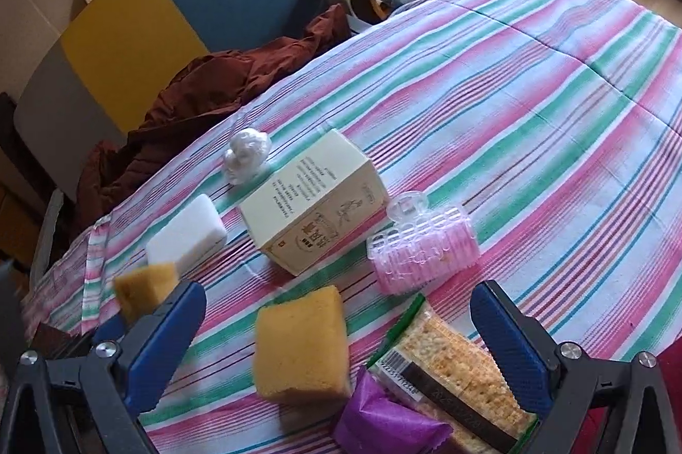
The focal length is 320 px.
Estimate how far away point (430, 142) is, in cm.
26.4
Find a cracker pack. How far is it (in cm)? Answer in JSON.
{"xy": [458, 380], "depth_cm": 13.6}
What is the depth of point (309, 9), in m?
0.830
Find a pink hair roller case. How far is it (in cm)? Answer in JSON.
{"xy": [419, 245], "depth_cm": 18.1}
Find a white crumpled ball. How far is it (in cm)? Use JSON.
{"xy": [247, 155], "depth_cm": 30.8}
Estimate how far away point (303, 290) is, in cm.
23.2
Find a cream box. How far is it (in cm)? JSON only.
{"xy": [313, 201], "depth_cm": 21.1}
